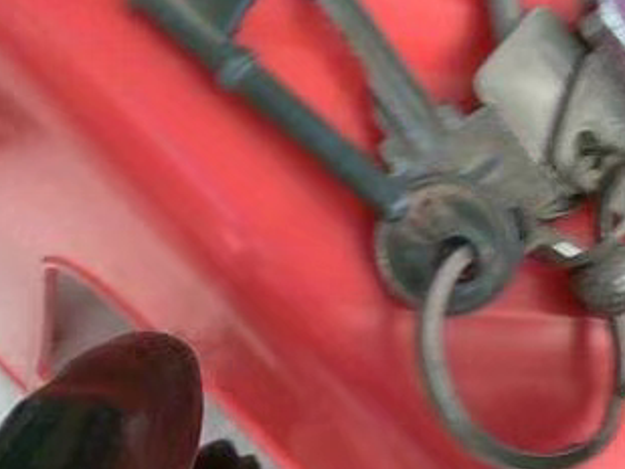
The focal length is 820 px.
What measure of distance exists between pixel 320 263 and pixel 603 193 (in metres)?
0.04

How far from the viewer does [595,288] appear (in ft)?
0.34

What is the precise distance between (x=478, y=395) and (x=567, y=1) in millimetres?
63

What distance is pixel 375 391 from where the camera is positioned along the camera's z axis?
0.10 metres

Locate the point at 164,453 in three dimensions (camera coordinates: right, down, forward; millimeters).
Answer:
(-16, 24, 89)

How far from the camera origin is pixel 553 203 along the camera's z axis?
11.0 centimetres

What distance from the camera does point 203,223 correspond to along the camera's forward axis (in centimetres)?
10.8

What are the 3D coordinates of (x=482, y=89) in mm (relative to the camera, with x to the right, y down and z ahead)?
(23, -20, 112)

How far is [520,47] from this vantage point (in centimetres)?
11.3

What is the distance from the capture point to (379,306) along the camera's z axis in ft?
0.35

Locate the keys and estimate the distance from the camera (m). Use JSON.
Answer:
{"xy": [528, 146], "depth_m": 0.110}

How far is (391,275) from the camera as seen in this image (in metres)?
0.10

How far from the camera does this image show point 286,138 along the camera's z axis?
0.363 feet

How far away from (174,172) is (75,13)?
2.4 centimetres

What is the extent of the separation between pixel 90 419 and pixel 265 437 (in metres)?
0.07

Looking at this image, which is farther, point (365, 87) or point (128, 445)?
point (365, 87)
